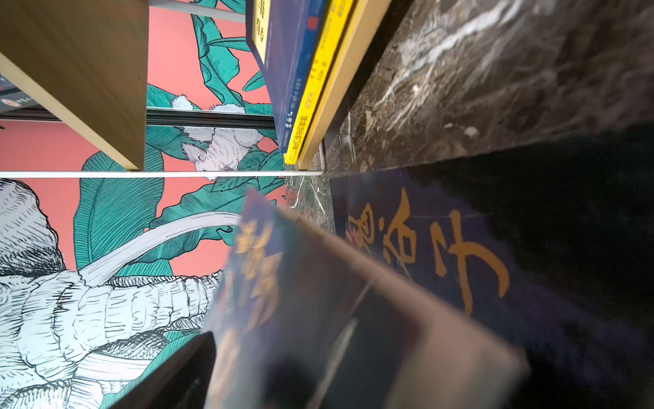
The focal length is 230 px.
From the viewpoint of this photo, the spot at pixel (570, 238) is 57 millimetres away.
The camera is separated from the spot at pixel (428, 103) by 120 millimetres.
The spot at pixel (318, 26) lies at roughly 115 millimetres from the camera.
